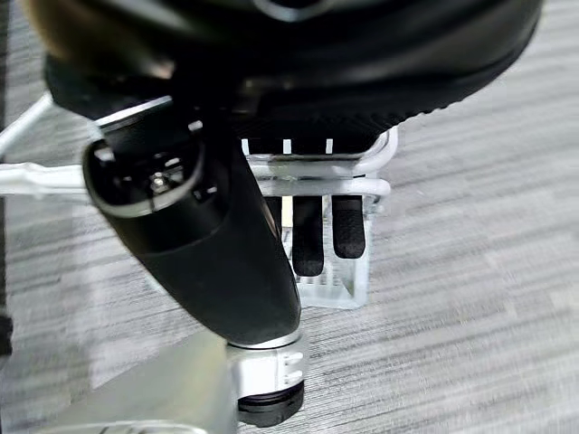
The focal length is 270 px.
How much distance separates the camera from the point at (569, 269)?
582 millimetres.
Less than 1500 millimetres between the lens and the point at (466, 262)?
Yes.
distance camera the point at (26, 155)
681 millimetres.
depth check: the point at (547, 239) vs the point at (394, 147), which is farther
The point at (547, 239).
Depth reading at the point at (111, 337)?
595 millimetres.
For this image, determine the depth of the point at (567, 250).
590 millimetres.
